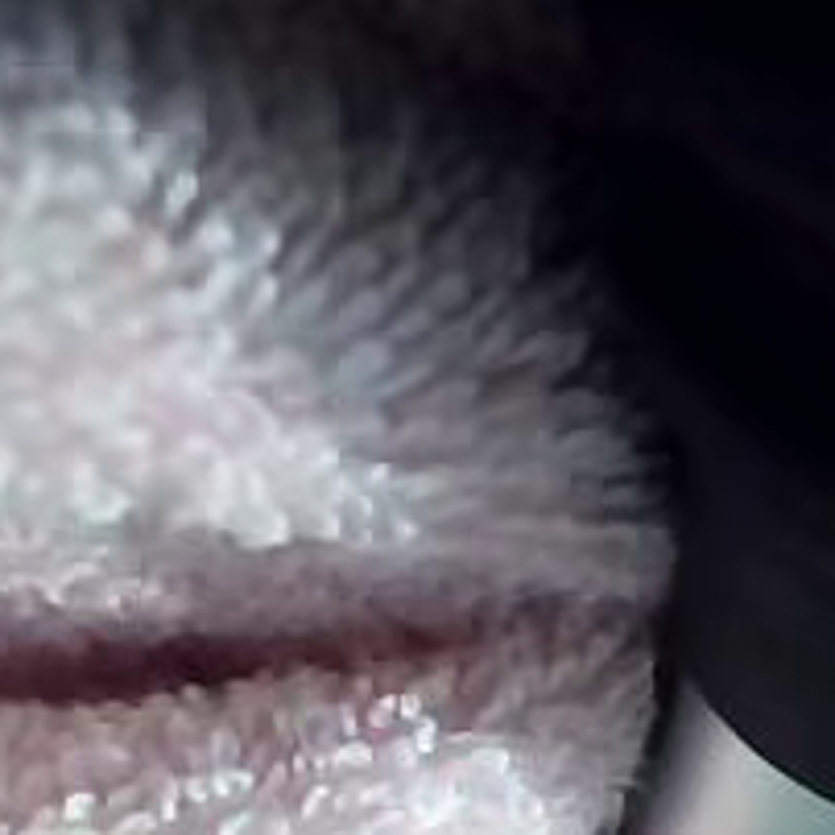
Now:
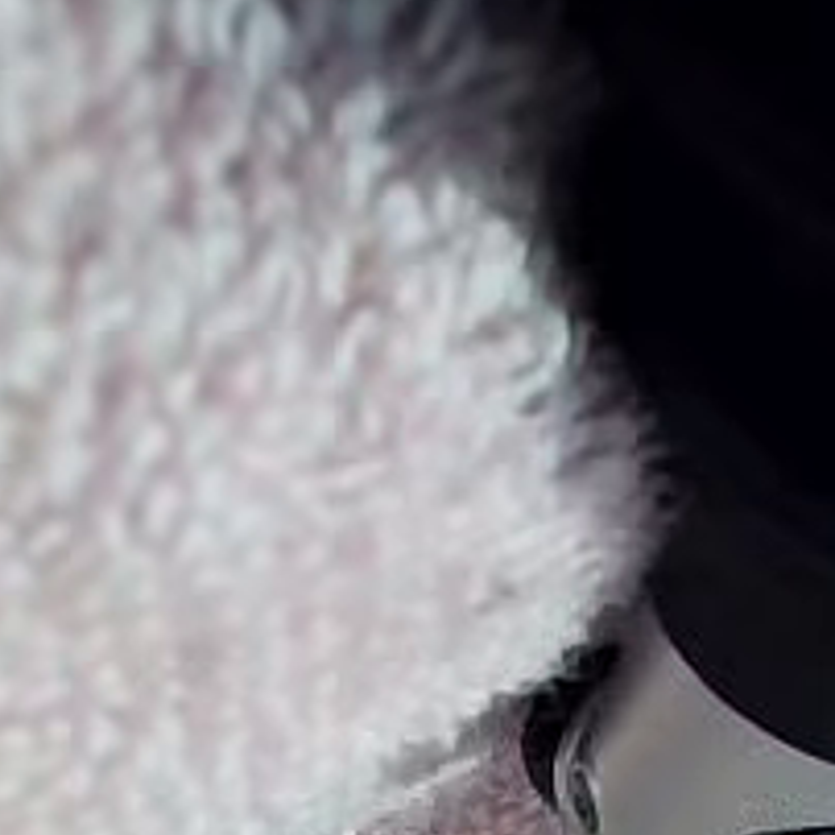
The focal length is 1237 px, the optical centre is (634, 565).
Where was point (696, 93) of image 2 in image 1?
on the gripper
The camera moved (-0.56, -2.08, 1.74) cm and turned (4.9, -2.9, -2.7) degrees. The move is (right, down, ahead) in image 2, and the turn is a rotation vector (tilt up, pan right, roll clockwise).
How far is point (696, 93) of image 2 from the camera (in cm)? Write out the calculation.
Match in image 1: it moves with the camera, so can't triangulate
Estimated depth ≈ 6.2 cm
